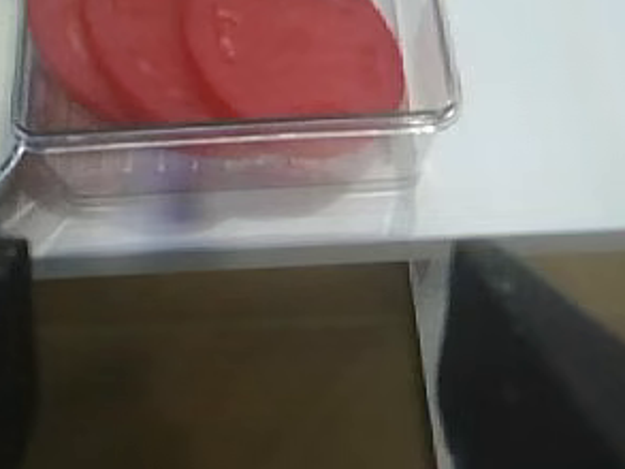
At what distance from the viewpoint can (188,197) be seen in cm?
34.1

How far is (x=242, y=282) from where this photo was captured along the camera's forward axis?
1168 millimetres

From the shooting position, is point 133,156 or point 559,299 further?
point 133,156

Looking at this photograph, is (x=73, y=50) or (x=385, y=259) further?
(x=385, y=259)

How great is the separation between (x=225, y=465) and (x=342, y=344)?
176 millimetres

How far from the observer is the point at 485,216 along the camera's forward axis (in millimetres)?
345

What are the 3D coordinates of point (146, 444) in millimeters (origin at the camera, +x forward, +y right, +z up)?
(1098, -172, -214)

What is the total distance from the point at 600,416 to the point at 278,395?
105.2cm

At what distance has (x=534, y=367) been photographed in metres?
0.094

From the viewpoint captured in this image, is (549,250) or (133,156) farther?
(549,250)

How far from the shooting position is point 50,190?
333 millimetres

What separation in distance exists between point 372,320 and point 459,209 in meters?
0.818

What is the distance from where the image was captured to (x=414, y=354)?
1145 mm

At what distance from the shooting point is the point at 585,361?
3.66 inches

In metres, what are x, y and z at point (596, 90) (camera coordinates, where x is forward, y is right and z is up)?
(0.366, 0.098, 0.050)

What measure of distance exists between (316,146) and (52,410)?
2.832 ft

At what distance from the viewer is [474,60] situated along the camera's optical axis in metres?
0.370

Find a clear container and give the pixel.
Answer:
(417, 5)
